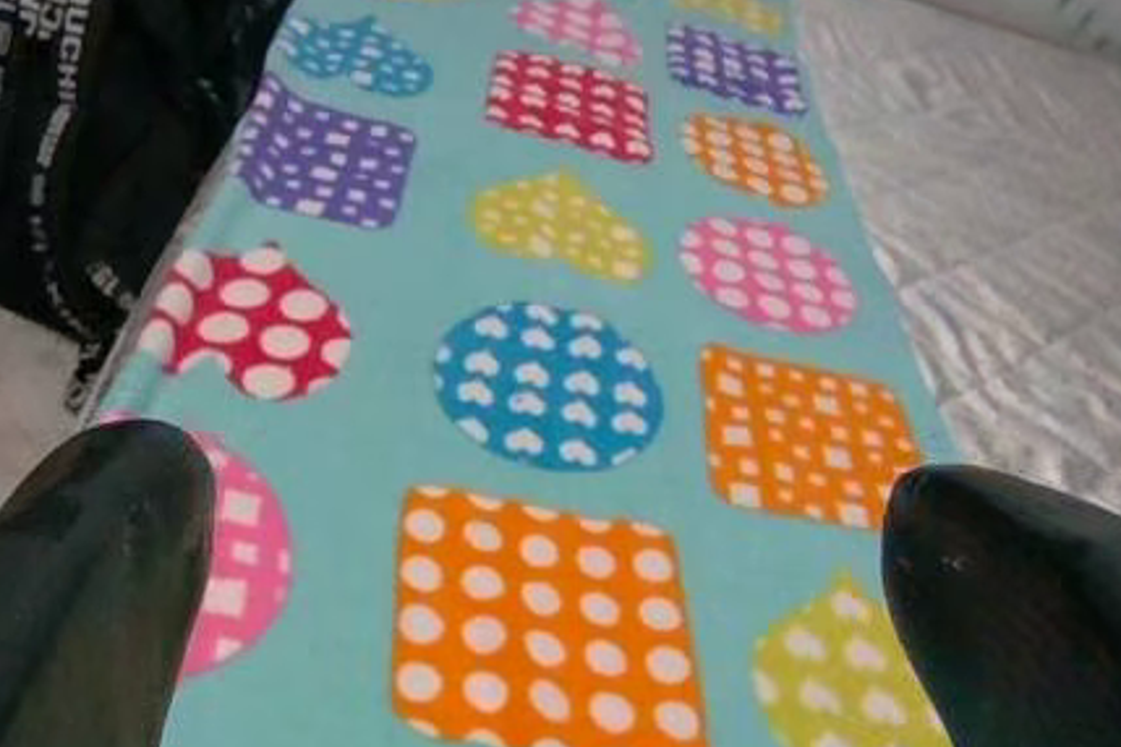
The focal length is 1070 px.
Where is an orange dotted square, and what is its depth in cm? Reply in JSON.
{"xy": [542, 620], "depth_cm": 47.1}
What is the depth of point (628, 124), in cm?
84.8
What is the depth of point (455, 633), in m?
0.454
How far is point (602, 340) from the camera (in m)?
0.636
